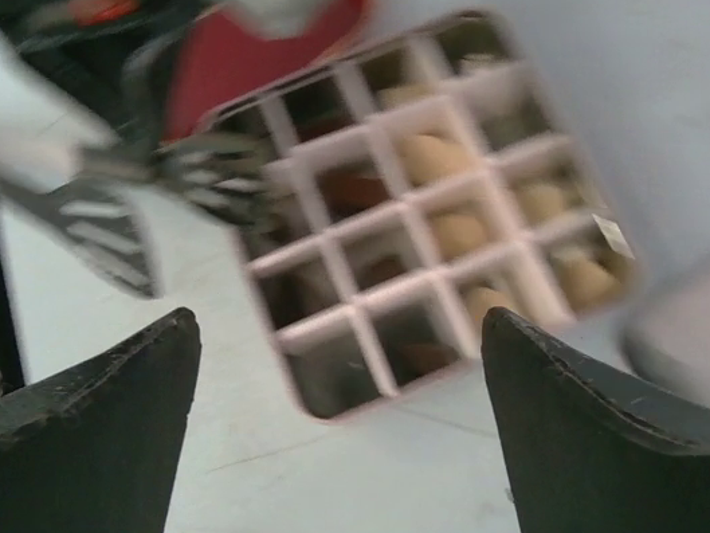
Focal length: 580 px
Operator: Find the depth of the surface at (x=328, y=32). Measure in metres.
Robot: 0.382 metres
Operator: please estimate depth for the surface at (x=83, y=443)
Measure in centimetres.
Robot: 8.4 centimetres
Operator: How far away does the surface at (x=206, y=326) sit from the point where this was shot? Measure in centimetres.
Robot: 34.8 centimetres
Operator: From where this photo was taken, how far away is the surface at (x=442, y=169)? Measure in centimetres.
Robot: 33.6 centimetres
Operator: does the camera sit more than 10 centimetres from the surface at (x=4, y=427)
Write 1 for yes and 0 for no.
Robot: 0
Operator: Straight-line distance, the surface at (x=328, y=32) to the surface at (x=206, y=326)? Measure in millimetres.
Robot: 208 millimetres
